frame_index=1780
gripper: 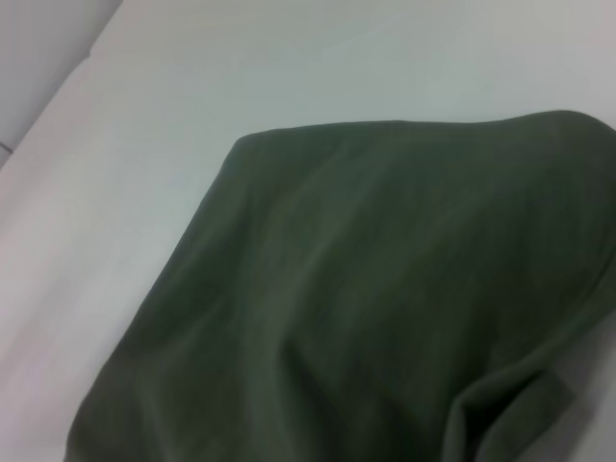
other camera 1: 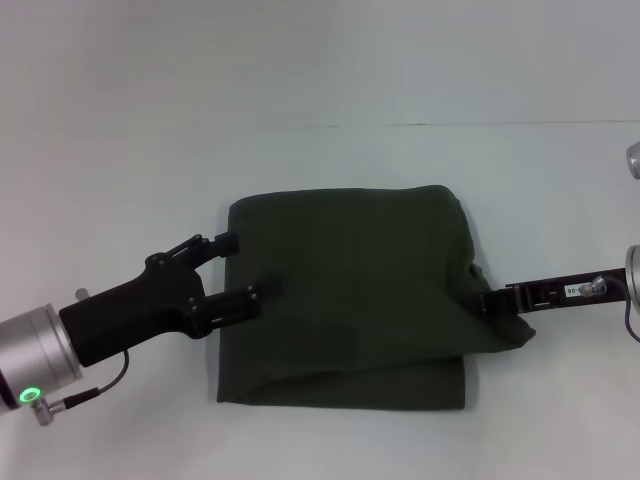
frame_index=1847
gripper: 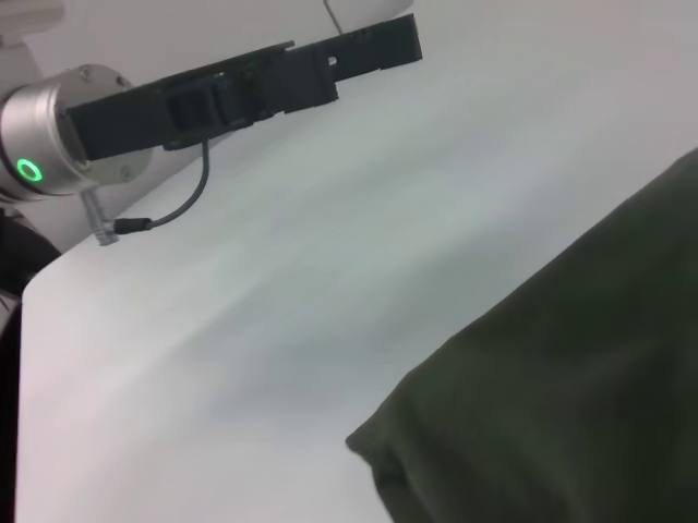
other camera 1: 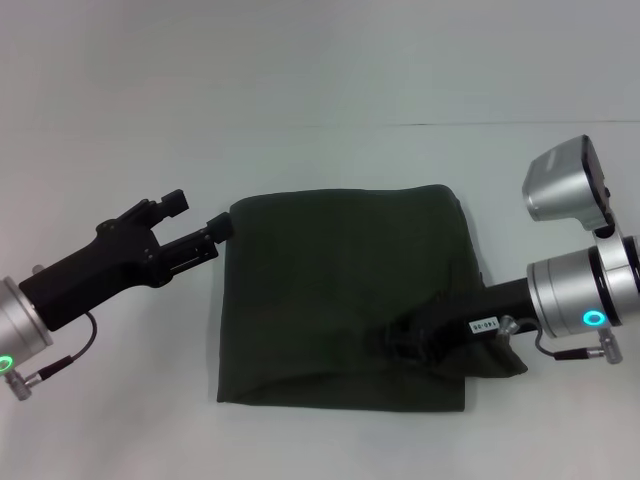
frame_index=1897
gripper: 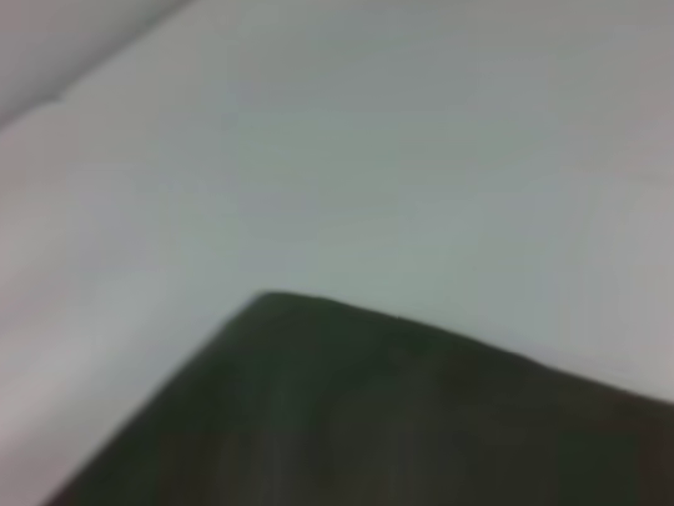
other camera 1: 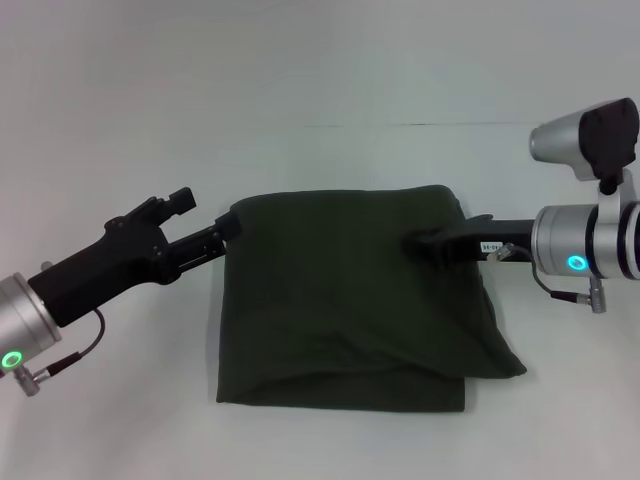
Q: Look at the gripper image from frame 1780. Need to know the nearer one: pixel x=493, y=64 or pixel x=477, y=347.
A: pixel x=477, y=347
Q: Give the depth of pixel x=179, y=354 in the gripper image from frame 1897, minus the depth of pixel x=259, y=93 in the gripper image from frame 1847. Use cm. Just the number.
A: 11.7
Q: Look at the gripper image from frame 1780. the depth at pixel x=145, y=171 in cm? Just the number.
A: 51.2
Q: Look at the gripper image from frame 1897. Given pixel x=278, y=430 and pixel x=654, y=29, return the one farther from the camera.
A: pixel x=654, y=29
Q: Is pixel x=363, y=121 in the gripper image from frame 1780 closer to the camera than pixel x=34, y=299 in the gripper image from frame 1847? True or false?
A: true
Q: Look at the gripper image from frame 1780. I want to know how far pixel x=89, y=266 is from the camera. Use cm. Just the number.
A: 47.9
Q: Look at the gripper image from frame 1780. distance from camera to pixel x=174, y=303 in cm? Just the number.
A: 35.9
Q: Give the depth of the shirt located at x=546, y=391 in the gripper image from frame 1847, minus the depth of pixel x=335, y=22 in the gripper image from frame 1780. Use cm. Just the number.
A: -16.7
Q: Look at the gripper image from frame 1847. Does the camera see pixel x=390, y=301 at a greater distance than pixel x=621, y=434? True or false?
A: true
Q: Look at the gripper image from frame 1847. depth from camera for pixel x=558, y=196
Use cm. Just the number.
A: 39.2
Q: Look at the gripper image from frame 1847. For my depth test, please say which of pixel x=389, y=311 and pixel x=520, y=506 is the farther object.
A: pixel x=389, y=311
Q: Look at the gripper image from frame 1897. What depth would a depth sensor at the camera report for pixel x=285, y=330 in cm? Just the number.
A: 36.2
